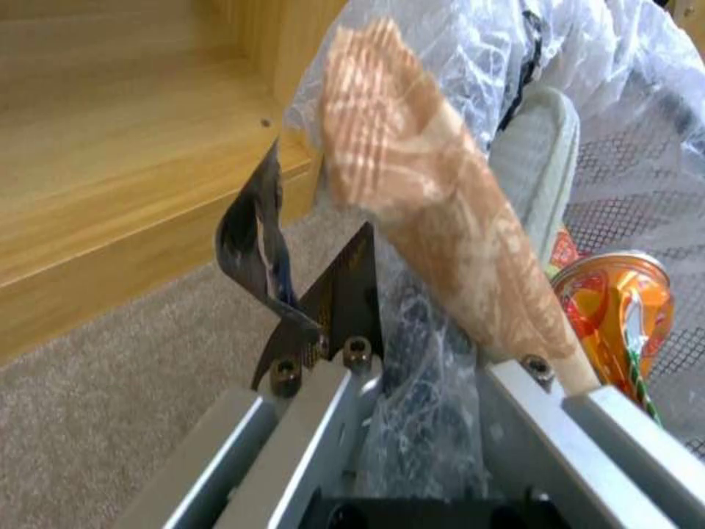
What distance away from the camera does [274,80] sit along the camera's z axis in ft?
1.698

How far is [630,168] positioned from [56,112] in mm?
532

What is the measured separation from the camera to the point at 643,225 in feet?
0.596

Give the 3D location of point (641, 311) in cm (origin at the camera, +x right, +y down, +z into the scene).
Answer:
(13.7, 1.6, 16.6)

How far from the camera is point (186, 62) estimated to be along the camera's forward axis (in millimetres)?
508

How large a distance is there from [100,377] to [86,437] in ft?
0.154

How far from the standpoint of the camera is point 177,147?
0.426 meters

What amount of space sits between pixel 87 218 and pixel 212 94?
0.211 m

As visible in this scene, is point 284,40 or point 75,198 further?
point 284,40

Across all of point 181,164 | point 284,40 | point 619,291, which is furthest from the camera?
point 284,40

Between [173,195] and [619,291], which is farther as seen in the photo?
[173,195]

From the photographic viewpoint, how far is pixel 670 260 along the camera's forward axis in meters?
0.180

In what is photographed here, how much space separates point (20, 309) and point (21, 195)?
8.4 cm

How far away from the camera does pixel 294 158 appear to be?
1.535ft

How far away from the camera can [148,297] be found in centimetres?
42.9

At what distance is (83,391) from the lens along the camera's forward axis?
36.7cm

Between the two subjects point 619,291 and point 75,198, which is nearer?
point 619,291

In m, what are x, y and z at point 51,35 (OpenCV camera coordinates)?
(-0.386, -0.225, 0.458)

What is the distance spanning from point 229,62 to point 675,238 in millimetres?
546

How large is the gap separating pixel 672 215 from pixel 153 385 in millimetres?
448

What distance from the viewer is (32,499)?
0.319 meters

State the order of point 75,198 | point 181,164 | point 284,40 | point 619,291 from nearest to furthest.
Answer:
point 619,291
point 75,198
point 181,164
point 284,40

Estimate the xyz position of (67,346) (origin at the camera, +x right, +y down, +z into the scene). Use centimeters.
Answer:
(-30.3, 6.4, 38.0)
